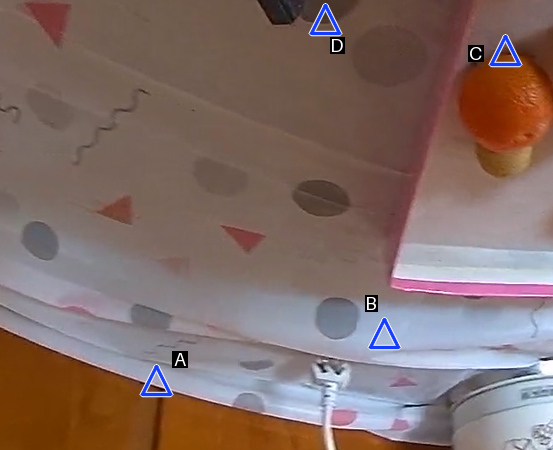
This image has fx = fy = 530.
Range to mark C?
186 millimetres
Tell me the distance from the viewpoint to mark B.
355 millimetres
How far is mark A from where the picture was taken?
460 millimetres
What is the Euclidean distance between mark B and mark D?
230 millimetres
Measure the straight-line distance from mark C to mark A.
398 millimetres
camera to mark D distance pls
194 millimetres
